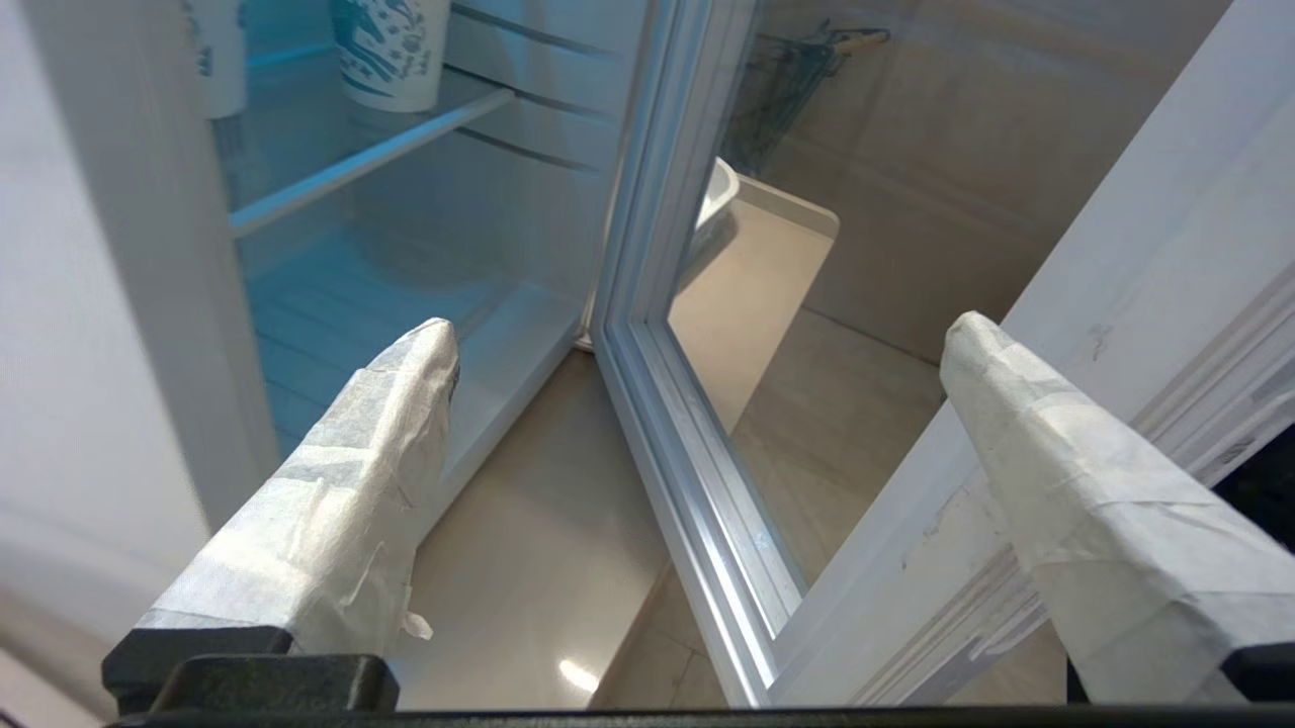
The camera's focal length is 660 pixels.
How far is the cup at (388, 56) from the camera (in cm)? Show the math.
Real span ≈ 5.5 cm
Edges: (339, 56), (443, 56)
Span in the image = 443 - 339 = 104 px
Distance from the camera = focal length · real span / span in the image = 660 · 5.5 / 104 = 34.9 cm
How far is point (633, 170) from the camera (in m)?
0.45
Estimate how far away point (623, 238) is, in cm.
48.3
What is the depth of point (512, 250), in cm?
51.8
